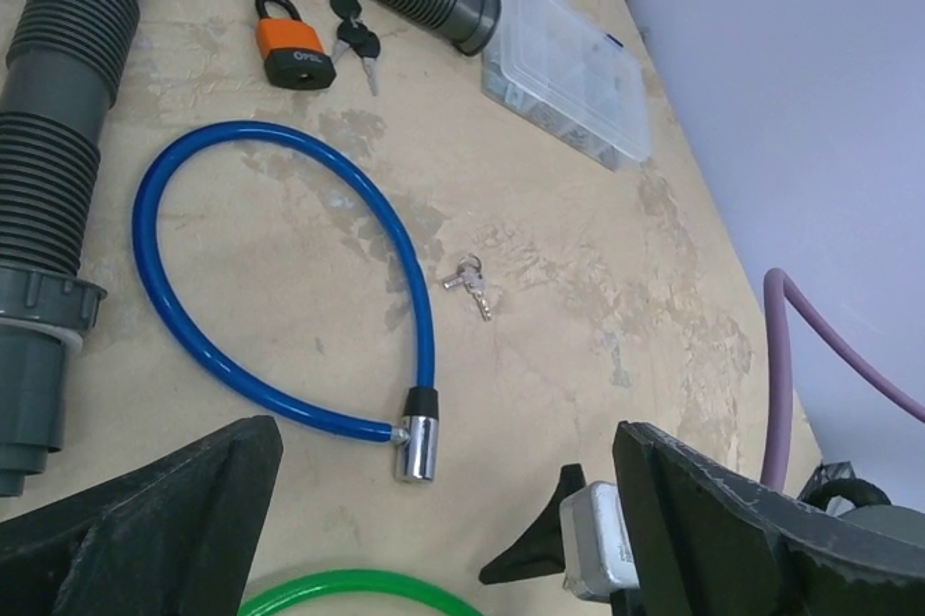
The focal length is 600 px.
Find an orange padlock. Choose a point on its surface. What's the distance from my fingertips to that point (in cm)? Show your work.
Where the fingertips would meet: pixel (444, 431), depth ≈ 14.8 cm
Orange padlock: pixel (295, 52), depth ≈ 39.6 cm
Forward = object depth - fingertip depth = 39.6 - 14.8 = 24.8 cm
Right of the fingertips ≈ -11.3 cm
Down from the fingertips ≈ -21.2 cm
Total distance = √(forward² + right² + down²) = √(24.8² + (-11.3)² + (-21.2)²) = 34.5 cm
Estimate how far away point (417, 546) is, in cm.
38.0
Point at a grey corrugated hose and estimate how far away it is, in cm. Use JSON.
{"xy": [22, 206], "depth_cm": 25.5}
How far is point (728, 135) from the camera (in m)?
0.818
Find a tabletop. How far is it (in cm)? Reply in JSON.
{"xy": [600, 275], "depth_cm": 58.8}
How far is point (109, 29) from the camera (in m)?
0.306
